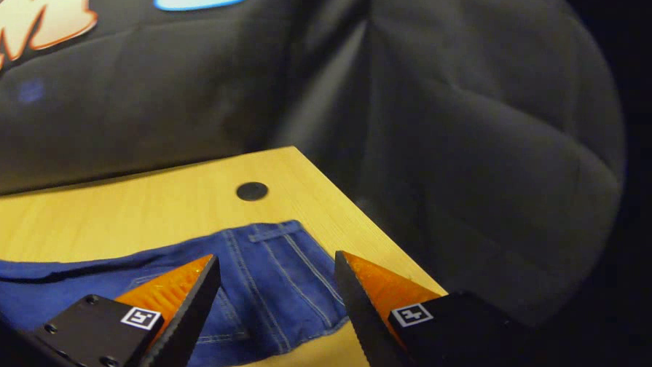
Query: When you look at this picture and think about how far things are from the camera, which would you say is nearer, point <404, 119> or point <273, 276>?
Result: Point <273, 276> is closer.
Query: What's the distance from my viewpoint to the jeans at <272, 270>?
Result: 0.257 m, roughly.
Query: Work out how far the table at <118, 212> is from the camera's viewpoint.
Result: Roughly 0.296 m.
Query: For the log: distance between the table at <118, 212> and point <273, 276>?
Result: roughly 0.320 m
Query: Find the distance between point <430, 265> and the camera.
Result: Maybe 0.685 m.
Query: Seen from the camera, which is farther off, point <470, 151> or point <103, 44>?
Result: It's point <470, 151>.
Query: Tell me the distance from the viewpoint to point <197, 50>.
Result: 0.314 m.
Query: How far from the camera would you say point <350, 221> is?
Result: It's roughly 0.370 m from the lens.
